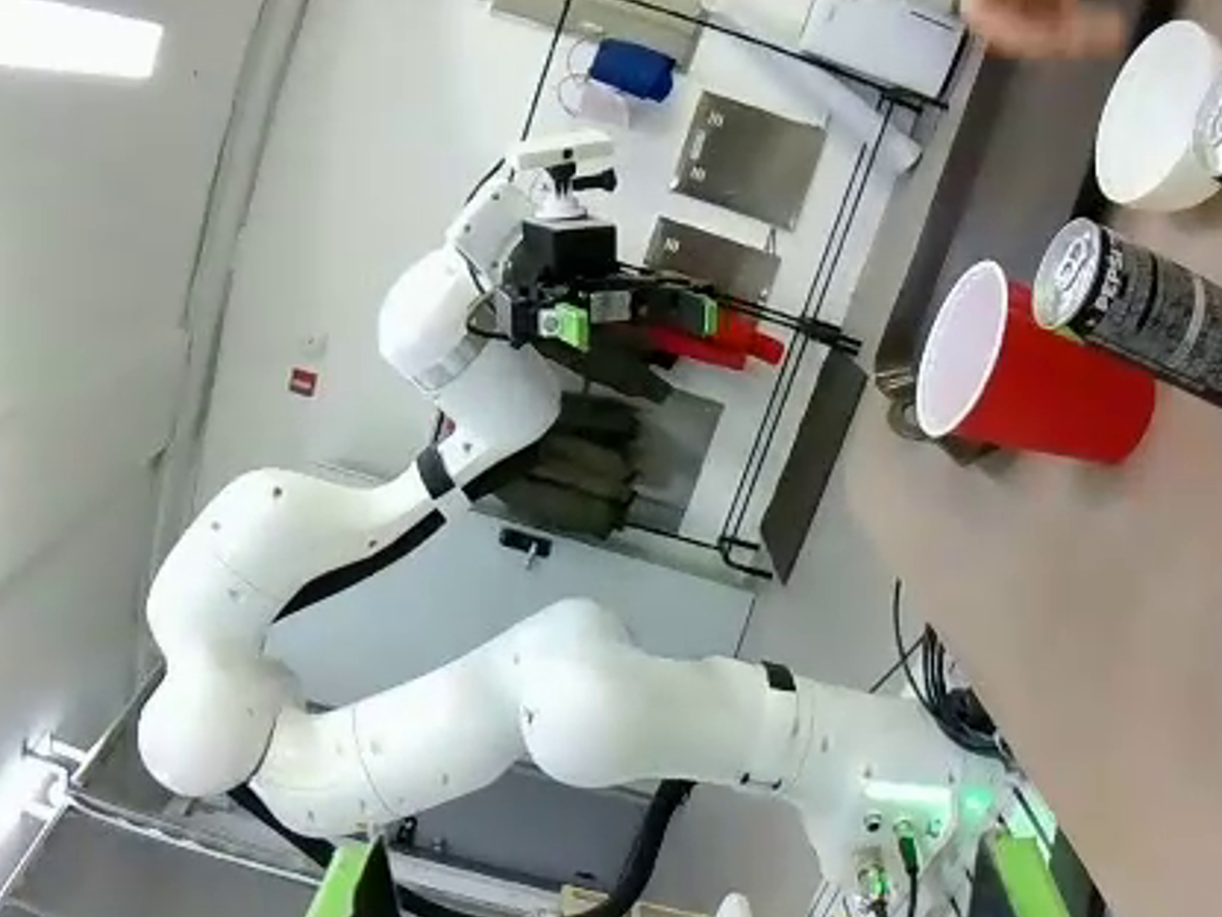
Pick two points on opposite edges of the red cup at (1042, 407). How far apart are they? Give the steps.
Physical size ≈ 12.3 cm
Edge pixels: (932, 327), (1115, 460)
Size in pixels = √((1115 - 932)² + (460 - 327)²) = 226 px
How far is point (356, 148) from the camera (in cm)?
378.7
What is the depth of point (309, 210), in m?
3.837
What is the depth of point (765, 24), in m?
3.850
